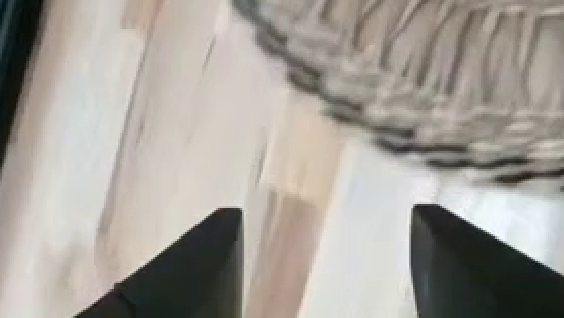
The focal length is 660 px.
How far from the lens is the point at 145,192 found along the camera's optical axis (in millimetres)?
343

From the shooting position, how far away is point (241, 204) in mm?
310

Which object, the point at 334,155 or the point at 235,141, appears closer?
the point at 334,155

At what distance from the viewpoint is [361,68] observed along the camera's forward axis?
0.907 feet

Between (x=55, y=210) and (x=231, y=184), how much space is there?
125mm

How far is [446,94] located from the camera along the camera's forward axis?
0.26 metres

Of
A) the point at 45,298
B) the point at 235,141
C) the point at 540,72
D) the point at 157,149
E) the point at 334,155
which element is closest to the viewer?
the point at 540,72

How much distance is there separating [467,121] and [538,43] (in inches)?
1.49

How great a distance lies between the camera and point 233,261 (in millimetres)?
93

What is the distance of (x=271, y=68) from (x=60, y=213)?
0.16 metres

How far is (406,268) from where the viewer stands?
0.868ft

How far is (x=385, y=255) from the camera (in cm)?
27.0

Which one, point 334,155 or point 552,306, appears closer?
point 552,306

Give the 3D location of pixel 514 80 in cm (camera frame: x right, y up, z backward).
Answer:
(8.6, 2.9, -24.4)

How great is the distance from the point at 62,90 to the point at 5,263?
0.11 metres

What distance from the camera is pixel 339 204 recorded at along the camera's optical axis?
0.28m

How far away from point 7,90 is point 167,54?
12.4 centimetres

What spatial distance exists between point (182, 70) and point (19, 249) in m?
0.16

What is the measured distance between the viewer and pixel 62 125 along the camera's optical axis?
0.38 metres

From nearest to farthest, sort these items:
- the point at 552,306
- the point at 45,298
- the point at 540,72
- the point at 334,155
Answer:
1. the point at 552,306
2. the point at 540,72
3. the point at 334,155
4. the point at 45,298

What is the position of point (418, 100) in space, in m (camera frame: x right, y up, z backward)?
(0.054, 0.023, -0.262)

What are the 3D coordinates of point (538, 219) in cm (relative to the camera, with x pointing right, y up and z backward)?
(9.2, -2.1, -23.9)
